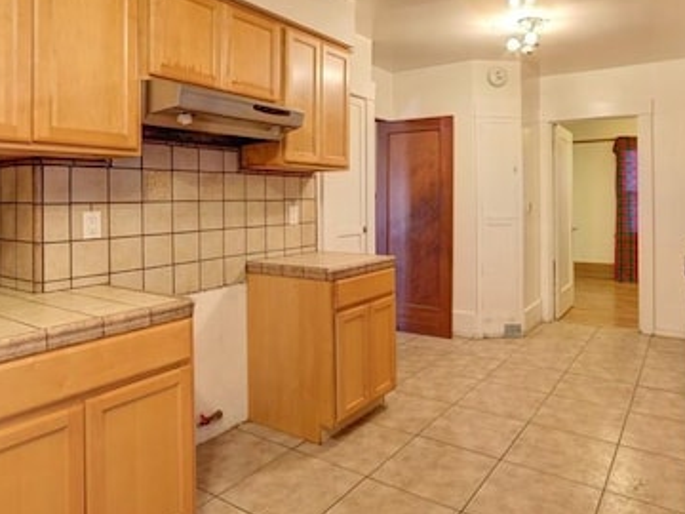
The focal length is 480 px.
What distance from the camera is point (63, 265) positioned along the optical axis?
1926 mm

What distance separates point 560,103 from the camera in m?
4.27

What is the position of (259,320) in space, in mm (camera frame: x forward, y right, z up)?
(2645, -413, -309)

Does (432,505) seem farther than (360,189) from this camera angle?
No

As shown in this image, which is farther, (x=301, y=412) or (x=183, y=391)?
(x=301, y=412)

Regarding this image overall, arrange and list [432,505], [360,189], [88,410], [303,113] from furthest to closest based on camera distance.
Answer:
[360,189], [303,113], [432,505], [88,410]

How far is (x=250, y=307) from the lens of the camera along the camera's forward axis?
2.69m

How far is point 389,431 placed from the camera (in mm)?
2624

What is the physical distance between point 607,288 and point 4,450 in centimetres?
652

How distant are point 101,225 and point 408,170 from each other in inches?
114

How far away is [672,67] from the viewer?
3.70 m

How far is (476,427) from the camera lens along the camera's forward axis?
2621 mm

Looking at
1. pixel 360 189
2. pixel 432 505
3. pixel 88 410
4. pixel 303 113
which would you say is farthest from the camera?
pixel 360 189

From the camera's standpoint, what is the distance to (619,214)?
6.41 m

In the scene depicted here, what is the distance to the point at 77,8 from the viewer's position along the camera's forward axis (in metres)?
1.66

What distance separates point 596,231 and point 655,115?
3.46 metres

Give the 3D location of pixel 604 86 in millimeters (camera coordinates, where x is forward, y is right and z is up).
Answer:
(4036, 2390, 1556)

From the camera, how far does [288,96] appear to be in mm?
2403

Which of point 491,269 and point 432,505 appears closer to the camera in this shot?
point 432,505

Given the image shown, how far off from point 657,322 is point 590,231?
330 centimetres

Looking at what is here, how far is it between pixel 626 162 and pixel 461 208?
3.64 meters

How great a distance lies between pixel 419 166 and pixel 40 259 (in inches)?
124

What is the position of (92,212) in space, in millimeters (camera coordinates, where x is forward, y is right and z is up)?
(2010, -971, 194)
